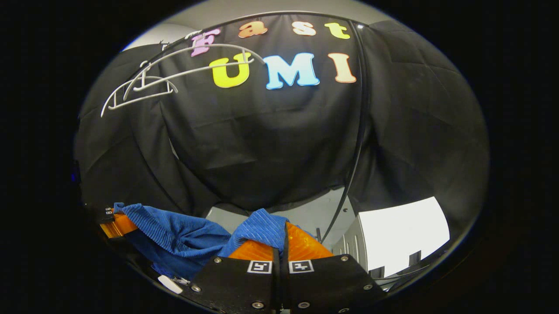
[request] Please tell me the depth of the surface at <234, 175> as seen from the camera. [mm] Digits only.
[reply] 949
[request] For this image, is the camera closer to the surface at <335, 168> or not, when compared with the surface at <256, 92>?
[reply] No
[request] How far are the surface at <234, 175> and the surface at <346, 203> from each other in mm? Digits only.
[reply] 1038
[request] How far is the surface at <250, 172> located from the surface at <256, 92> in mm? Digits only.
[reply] 612
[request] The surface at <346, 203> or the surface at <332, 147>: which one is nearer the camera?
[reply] surface at <332, 147>
